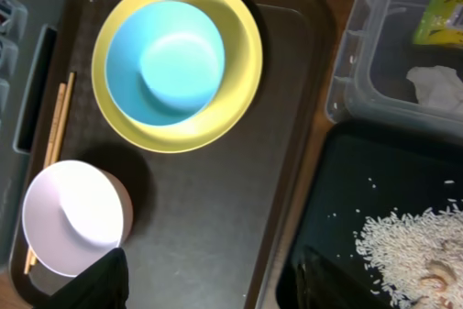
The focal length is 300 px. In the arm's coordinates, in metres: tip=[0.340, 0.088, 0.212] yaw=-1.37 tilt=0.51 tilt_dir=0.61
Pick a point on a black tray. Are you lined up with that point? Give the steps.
Black tray: at (210, 193)
Spot straight below the gripper: (253, 205)
Gap right in the picture: about -0.045 m
Gap up in the picture: about 0.012 m
Picture right, in the arm's axes = (cos(yaw), sin(yaw)) = (cos(-1.37), sin(-1.37)) = (0.199, -0.980)
Picture up, in the arm's axes = (-sin(yaw), cos(yaw)) = (0.980, 0.199)
Move = gap right * picture right + gap up * picture up = -0.045 * (0.199, -0.980) + 0.012 * (0.980, 0.199) = (0.003, 0.046) m
New position = tip + move = (0.340, 0.088) + (0.003, 0.046) = (0.343, 0.134) m
Distance to move = sqrt(0.003^2 + 0.046^2) = 0.046 m
Lined up (within 0.02 m)? 0.046 >= 0.02, so no
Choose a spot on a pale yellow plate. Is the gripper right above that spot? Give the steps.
Pale yellow plate: at (179, 137)
Spot straight below the gripper: (253, 205)
Gap right in the picture: about -0.078 m
Gap up in the picture: about 0.071 m
Picture right, in the arm's axes = (cos(yaw), sin(yaw)) = (cos(-1.37), sin(-1.37)) = (0.199, -0.980)
Picture up, in the arm's axes = (-sin(yaw), cos(yaw)) = (0.980, 0.199)
Move = gap right * picture right + gap up * picture up = -0.078 * (0.199, -0.980) + 0.071 * (0.980, 0.199) = (0.054, 0.091) m
New position = tip + move = (0.340, 0.088) + (0.054, 0.091) = (0.394, 0.179) m
Distance to move = sqrt(0.054^2 + 0.091^2) = 0.106 m
Lined up (within 0.02 m)? 0.106 >= 0.02, so no
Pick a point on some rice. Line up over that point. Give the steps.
Rice: at (452, 237)
Spot straight below the gripper: (253, 205)
Gap right in the picture: about 0.179 m
Gap up in the picture: about -0.024 m
Picture right, in the arm's axes = (cos(yaw), sin(yaw)) = (cos(-1.37), sin(-1.37)) = (0.199, -0.980)
Picture up, in the arm's axes = (-sin(yaw), cos(yaw)) = (0.980, 0.199)
Move = gap right * picture right + gap up * picture up = 0.179 * (0.199, -0.980) + (-0.024) * (0.980, 0.199) = (0.012, -0.180) m
New position = tip + move = (0.340, 0.088) + (0.012, -0.180) = (0.352, -0.092) m
Distance to move = sqrt(0.012^2 + (-0.180)^2) = 0.180 m
Lined up before the move (within 0.02 m)? 0.180 >= 0.02, so no
